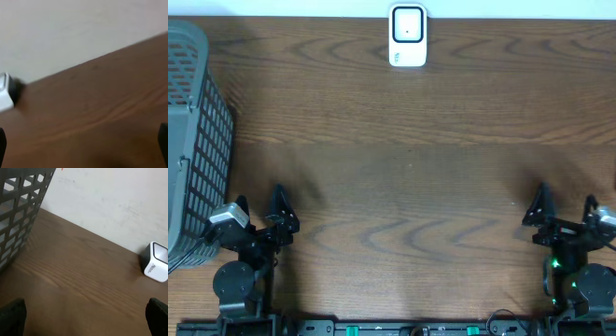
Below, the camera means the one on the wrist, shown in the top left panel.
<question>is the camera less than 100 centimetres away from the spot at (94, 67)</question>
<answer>Yes.</answer>
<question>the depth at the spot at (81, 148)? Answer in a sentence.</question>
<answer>The camera is 29.0 centimetres from the spot at (81, 148).</answer>
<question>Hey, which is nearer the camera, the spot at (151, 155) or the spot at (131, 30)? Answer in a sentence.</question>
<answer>It's the spot at (151, 155).</answer>
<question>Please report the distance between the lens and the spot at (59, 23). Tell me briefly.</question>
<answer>Looks like 53.8 centimetres.</answer>
